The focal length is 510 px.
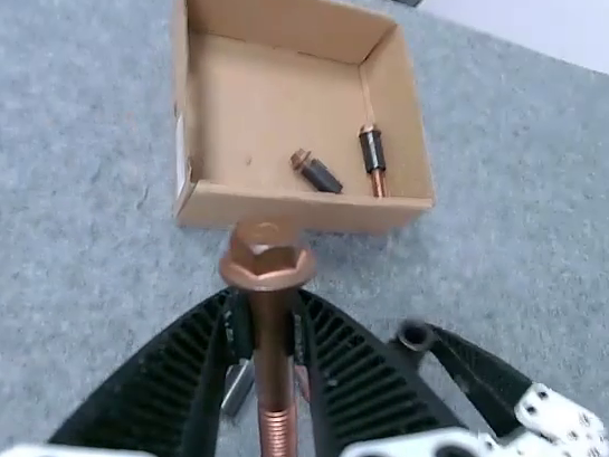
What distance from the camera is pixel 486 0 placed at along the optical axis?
2.827ft

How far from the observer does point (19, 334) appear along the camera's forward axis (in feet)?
1.008

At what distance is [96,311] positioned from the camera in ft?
1.079

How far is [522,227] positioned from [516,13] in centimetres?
47.8

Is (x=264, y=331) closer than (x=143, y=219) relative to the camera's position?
Yes

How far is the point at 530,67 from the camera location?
2.025 feet

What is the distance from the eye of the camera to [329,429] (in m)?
0.087

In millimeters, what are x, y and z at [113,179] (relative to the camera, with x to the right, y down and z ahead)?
(-140, -36, 367)

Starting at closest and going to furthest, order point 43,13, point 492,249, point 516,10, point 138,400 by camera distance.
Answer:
point 138,400 → point 43,13 → point 492,249 → point 516,10

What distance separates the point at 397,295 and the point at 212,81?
0.240 metres

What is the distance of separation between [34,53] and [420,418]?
413 mm

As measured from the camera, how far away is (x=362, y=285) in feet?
1.354

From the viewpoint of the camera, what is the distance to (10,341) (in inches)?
11.97

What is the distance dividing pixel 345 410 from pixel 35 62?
0.396 metres

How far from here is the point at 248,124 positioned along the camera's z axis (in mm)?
430

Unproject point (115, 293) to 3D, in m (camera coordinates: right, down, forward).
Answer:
(-0.127, 0.043, 0.337)

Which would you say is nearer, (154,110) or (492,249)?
(154,110)

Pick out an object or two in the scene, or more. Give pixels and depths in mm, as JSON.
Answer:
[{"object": "bolt", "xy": [267, 323], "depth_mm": 122}, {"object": "box", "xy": [197, 206], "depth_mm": 336}]
